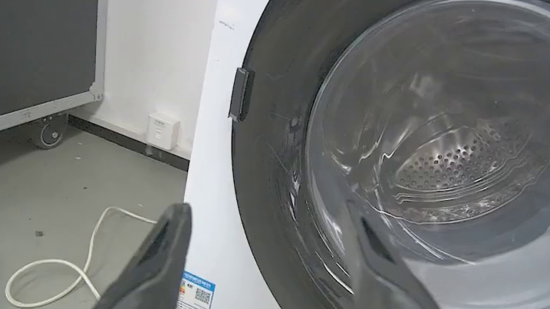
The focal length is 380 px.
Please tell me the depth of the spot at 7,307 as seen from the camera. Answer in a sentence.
The spot at 7,307 sits 24 in from the camera.
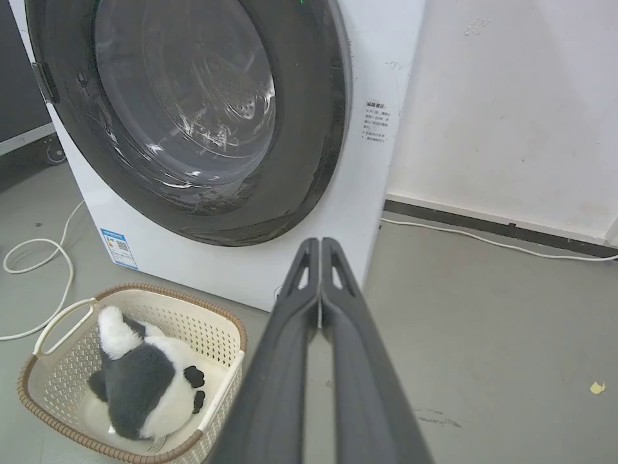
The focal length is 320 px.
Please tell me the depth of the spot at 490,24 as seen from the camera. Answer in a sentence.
The spot at 490,24 sits 28 in from the camera.
